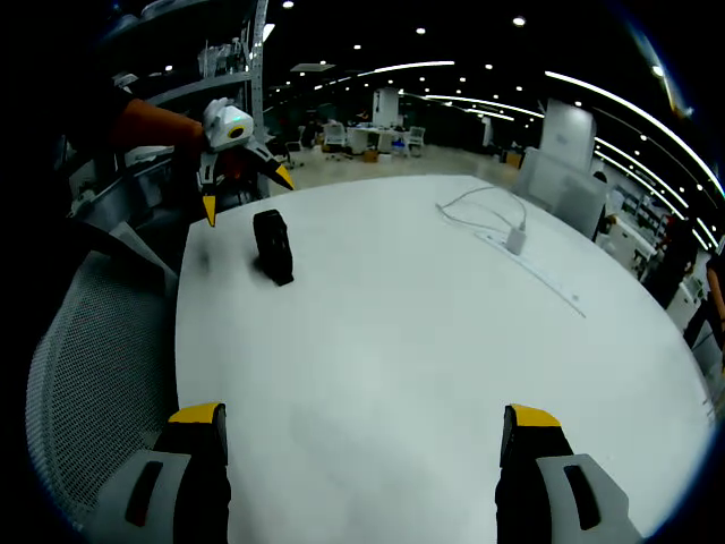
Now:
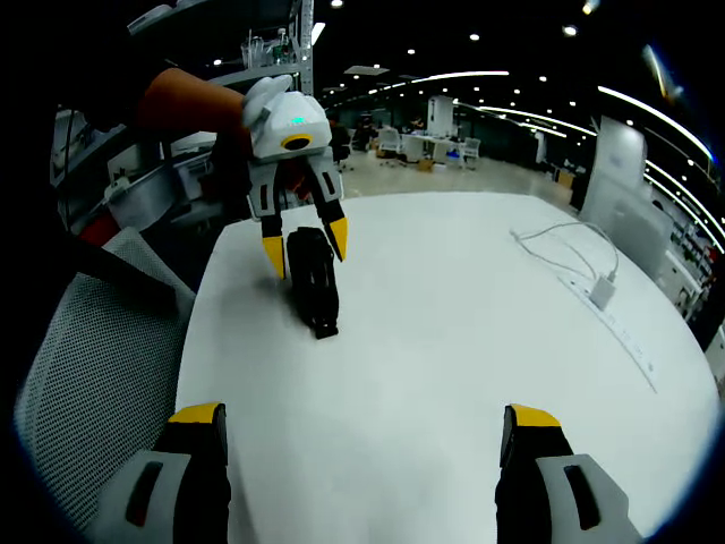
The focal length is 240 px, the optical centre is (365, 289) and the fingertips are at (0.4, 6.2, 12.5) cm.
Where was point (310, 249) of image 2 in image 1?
[271, 224]
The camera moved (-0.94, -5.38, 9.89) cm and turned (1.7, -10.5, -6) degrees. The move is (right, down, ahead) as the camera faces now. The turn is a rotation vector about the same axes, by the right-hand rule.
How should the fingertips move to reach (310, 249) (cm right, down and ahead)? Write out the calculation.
Match in image 1: (271, 224)
Lens distortion: too large to triangulate
Estimated depth ≈ 22.3 cm
Right of the camera = (x − centre x) × depth ÷ focal length = (310 − 365) × 22.3 ÷ 240 = -5.1 cm
Down from the camera = (y − centre y) × depth ÷ focal length = (249 − 289) × 22.3 ÷ 240 = -3.7 cm
From the fingertips = (right, down, depth) − fingertips = (-5.1, -3.7, 22.3) − (0.4, 6.2, 12.5) = (-5.5, -9.9, 9.8) cm
Between the fingers? no
